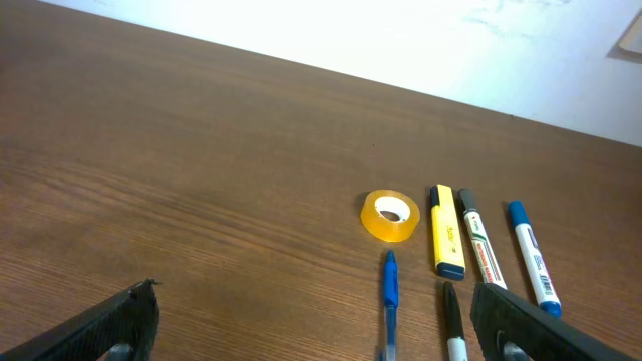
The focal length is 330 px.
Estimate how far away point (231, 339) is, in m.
0.222
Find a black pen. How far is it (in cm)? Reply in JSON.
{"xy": [448, 299], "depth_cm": 26.7}
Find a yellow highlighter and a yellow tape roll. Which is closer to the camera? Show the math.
Yellow highlighter: pixel (448, 252), depth ≈ 29.5 cm
Yellow tape roll: pixel (384, 200), depth ≈ 33.1 cm
Comparison: 29.5 < 33.1
Closer: yellow highlighter
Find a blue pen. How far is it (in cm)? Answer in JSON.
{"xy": [391, 284], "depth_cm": 26.5}
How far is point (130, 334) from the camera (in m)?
0.081
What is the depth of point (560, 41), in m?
0.499
